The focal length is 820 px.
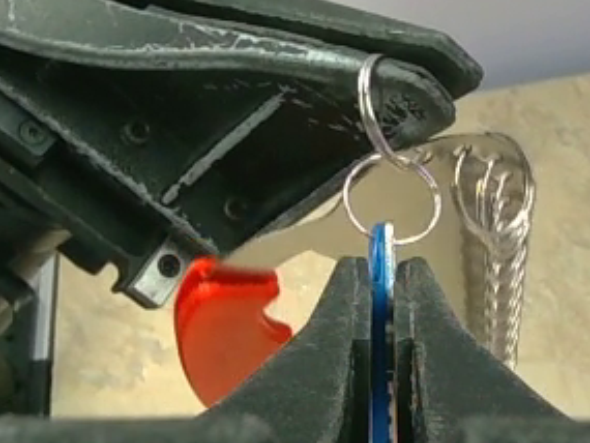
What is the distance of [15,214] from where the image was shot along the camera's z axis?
0.28 metres

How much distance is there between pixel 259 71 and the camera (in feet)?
0.54

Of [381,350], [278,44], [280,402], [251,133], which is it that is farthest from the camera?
[251,133]

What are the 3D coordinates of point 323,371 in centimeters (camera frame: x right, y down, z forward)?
(0.3, 1.7, 9.2)

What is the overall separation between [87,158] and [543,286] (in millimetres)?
507

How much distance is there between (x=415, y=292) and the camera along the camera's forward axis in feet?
0.40

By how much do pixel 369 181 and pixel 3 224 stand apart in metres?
0.17

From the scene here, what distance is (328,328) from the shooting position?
4.24 inches

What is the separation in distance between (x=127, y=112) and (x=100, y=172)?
0.052ft

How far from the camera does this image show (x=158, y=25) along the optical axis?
173 millimetres

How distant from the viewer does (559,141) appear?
2.414ft

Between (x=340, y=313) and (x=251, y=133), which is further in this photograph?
(x=251, y=133)

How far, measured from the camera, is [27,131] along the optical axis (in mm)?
192

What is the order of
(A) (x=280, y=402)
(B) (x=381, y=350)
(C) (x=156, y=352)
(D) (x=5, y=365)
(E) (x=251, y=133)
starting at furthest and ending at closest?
1. (C) (x=156, y=352)
2. (D) (x=5, y=365)
3. (E) (x=251, y=133)
4. (B) (x=381, y=350)
5. (A) (x=280, y=402)

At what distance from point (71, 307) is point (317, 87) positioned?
1.833 feet

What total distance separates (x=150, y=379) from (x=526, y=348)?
0.926 feet

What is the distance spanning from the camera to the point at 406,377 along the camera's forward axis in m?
0.09

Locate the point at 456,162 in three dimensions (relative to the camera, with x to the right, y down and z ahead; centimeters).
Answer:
(3.3, -1.2, 16.4)

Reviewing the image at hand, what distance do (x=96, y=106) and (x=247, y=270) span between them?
2.04 inches

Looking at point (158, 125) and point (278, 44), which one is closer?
point (278, 44)

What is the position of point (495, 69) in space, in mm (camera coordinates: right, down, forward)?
(211, -160, 833)

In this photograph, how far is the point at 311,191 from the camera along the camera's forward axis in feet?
0.61

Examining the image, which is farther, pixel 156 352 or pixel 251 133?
pixel 156 352
